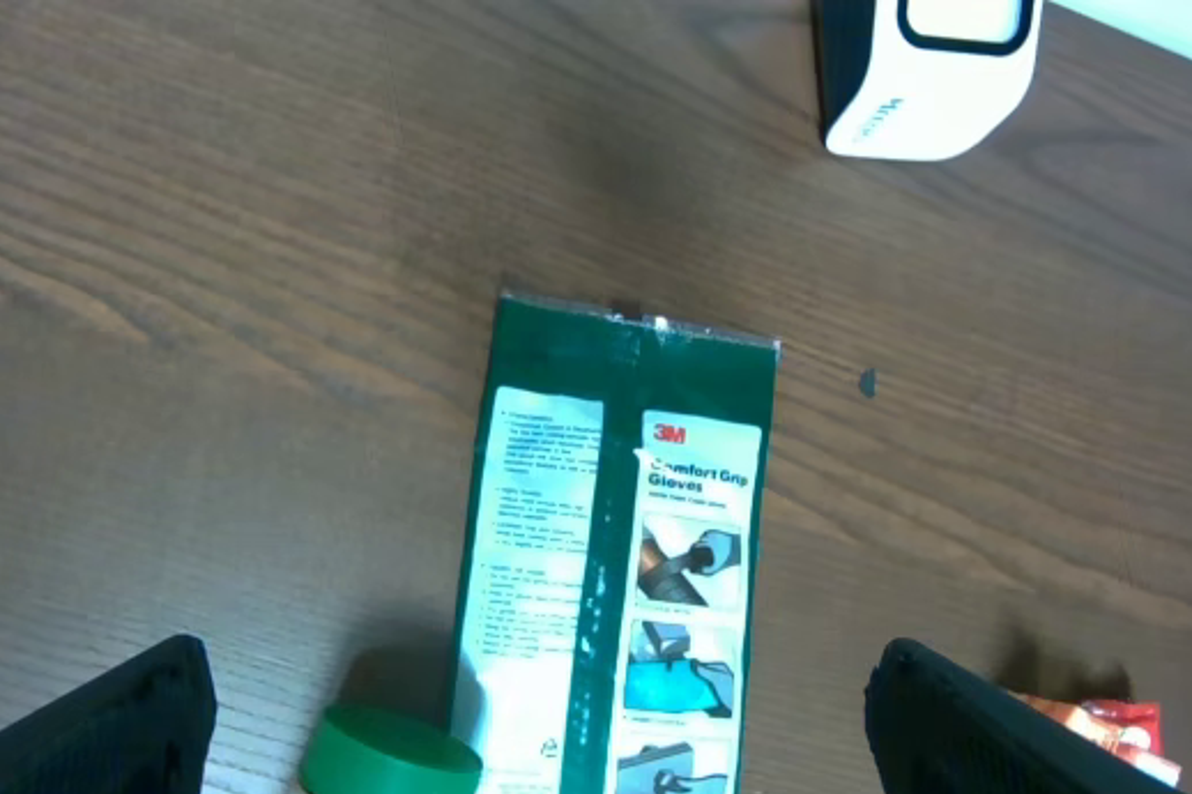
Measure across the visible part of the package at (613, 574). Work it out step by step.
Real size ≈ 13.5 cm
Endpoints: (463, 559), (751, 588)
Size in pixels = sqrt((751 - 463)^2 + (588 - 559)^2) = 289 px
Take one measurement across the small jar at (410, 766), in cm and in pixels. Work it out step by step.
Real size ≈ 6.5 cm
Endpoints: (302, 766), (482, 766)
Size in pixels = 482 - 302 = 180 px
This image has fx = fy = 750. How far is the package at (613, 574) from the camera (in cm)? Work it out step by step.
Depth = focal length * real size / size in pixels = 750 * 13.5 / 289 = 35.0 cm
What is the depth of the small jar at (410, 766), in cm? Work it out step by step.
Depth = focal length * real size / size in pixels = 750 * 6.5 / 180 = 27.1 cm
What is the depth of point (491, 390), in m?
0.35
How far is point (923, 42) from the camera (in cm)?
34.5
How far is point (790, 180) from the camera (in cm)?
39.4
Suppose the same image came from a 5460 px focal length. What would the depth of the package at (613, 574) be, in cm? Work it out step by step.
Depth = focal length * real size / size in pixels = 5460 * 13.5 / 289 = 255.1 cm
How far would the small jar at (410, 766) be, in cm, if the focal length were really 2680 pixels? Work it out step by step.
Depth = focal length * real size / size in pixels = 2680 * 6.5 / 180 = 96.8 cm
